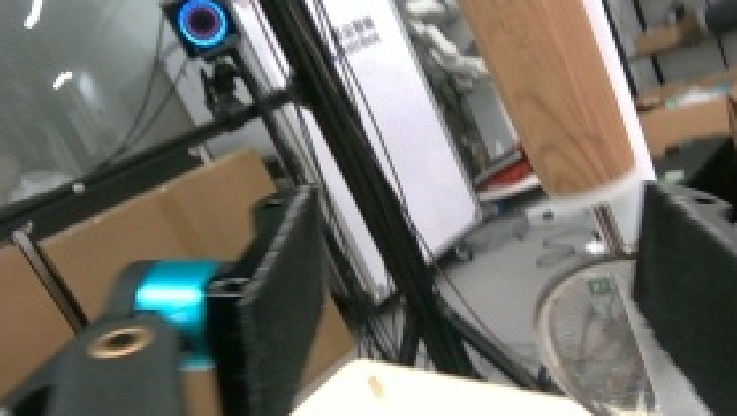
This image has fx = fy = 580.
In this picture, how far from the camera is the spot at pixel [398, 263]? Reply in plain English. From where the picture was taken, the spot at pixel [398, 263] is about 59.3 inches away.
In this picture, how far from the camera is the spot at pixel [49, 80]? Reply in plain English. From where the picture was taken, the spot at pixel [49, 80] is about 99.9 inches away.
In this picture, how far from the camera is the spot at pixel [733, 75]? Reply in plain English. From where the picture was taken, the spot at pixel [733, 75] is about 88.1 inches away.
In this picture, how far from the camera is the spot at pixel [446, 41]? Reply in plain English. From where the picture was taken, the spot at pixel [446, 41] is about 113.3 inches away.
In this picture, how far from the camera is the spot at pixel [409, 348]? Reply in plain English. From where the picture was taken, the spot at pixel [409, 348] is about 59.9 inches away.
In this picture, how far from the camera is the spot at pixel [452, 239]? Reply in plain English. From where the picture was taken, the spot at pixel [452, 239] is about 106.8 inches away.
